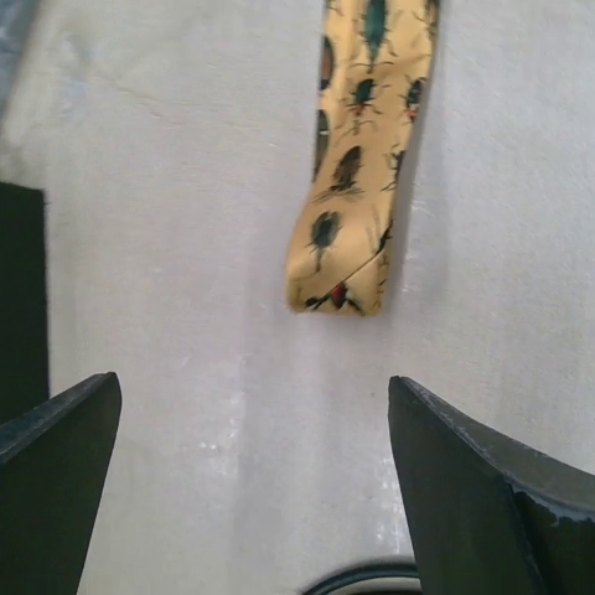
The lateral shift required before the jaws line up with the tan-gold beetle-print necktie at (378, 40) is 48 millimetres right.
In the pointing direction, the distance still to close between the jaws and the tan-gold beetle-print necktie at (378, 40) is 141 millimetres.
